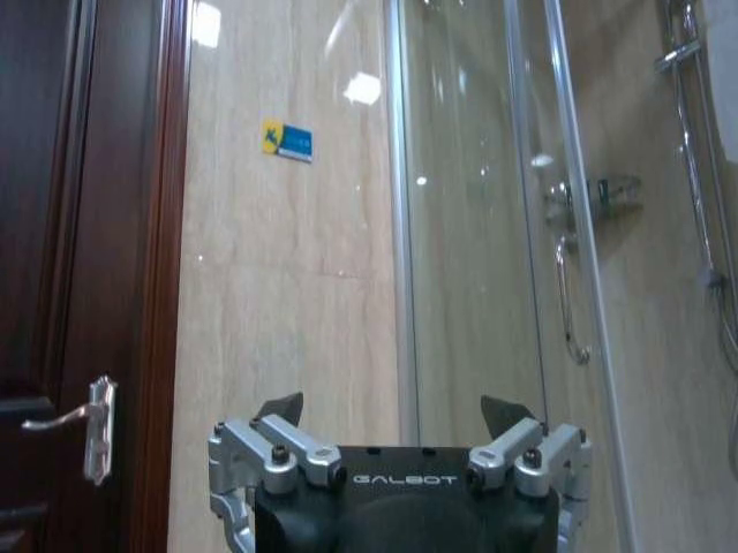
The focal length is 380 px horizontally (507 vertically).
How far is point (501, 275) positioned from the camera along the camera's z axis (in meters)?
0.679

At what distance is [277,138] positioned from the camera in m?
0.855

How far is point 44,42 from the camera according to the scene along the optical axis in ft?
2.470

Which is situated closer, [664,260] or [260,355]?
[260,355]

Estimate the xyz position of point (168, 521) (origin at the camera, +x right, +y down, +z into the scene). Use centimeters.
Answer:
(-35.0, 30.8, 64.3)

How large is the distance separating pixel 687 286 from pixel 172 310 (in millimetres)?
1362

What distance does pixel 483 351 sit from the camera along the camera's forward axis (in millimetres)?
704

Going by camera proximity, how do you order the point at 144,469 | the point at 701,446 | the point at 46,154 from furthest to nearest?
the point at 701,446, the point at 46,154, the point at 144,469

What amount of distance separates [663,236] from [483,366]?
2.838ft

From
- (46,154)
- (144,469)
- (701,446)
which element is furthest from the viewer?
(701,446)

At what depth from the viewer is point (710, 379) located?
102.7 cm

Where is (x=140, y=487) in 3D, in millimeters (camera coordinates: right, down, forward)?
(-389, 258, 626)

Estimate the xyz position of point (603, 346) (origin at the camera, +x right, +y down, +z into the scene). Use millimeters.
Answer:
(340, 68, 539)

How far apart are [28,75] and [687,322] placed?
5.532 feet

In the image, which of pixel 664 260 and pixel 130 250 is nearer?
pixel 130 250

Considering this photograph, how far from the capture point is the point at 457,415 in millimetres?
754

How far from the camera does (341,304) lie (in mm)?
859

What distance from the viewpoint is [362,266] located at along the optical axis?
0.900 m

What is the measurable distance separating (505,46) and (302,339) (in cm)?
60.6

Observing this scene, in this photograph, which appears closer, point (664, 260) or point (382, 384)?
point (382, 384)

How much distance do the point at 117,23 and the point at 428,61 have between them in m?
0.717

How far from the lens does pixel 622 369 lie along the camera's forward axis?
122.0 cm

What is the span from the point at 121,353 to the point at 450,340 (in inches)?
25.74
